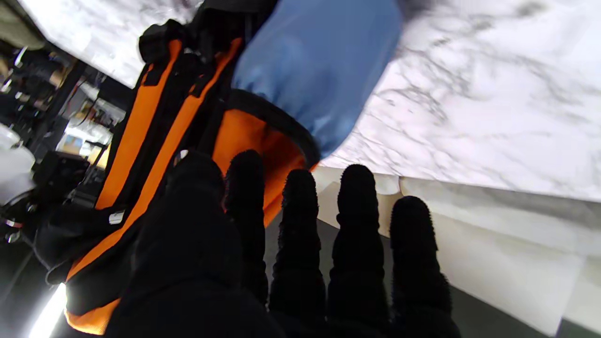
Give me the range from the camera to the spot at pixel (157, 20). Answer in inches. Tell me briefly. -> Maybe 14.0 in.
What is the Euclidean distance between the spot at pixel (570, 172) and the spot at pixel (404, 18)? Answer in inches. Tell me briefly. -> Estimated: 9.7 in.
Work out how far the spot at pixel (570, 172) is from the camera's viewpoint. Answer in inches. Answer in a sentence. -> Its depth is about 10.4 in.
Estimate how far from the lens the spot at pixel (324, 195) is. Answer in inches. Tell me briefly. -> 34.9 in.
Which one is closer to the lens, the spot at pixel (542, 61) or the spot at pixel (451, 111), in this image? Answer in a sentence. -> The spot at pixel (542, 61) is closer.
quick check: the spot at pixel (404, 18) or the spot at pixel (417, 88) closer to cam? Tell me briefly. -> The spot at pixel (404, 18).
